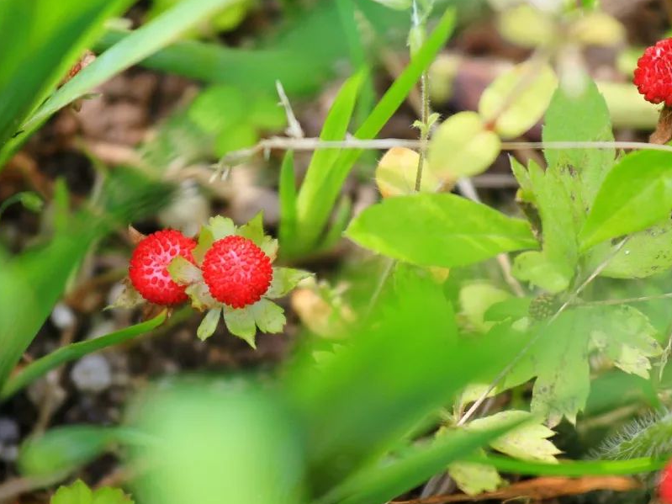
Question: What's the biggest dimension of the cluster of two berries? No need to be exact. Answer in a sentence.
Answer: I'd guess 0.02 m.

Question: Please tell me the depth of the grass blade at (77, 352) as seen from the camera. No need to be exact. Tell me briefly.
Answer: Estimated at 0.24 m.

